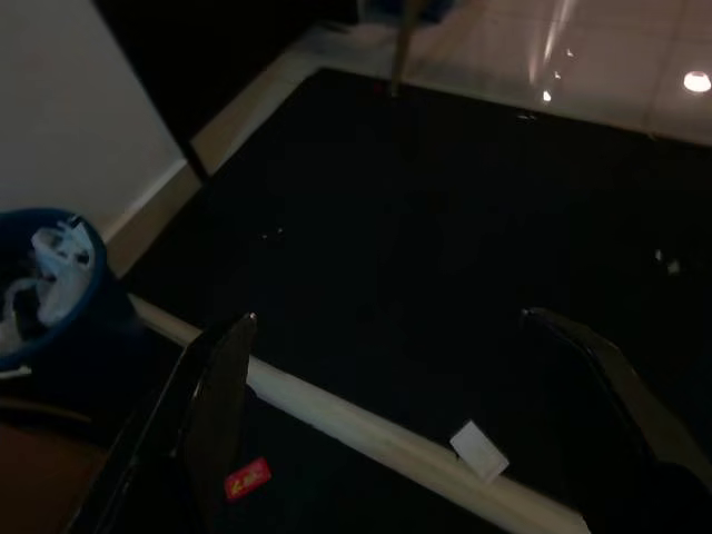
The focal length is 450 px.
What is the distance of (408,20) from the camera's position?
3.866 ft

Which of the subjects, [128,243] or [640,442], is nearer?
[640,442]

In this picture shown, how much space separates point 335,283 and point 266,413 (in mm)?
295

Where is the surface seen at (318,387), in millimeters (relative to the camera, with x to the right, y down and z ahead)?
(-73, 231, 853)

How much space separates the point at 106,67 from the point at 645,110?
126.6cm

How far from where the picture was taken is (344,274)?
98.6 cm

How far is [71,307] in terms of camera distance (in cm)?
70.8

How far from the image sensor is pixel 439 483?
72.7cm

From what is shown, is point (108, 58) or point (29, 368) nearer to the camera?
point (29, 368)

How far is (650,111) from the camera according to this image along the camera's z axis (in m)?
1.177

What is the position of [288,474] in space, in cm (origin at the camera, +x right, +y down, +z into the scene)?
(-11.6, 35.5, 77.1)

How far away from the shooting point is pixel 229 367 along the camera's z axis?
9.5 cm

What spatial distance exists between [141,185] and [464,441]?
0.881m

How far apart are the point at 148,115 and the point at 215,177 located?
0.247 metres

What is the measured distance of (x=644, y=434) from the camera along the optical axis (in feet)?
0.224

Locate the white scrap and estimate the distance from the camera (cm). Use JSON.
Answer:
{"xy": [480, 447], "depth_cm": 74.7}

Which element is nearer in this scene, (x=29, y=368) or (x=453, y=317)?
(x=29, y=368)

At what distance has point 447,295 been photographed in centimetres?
92.4
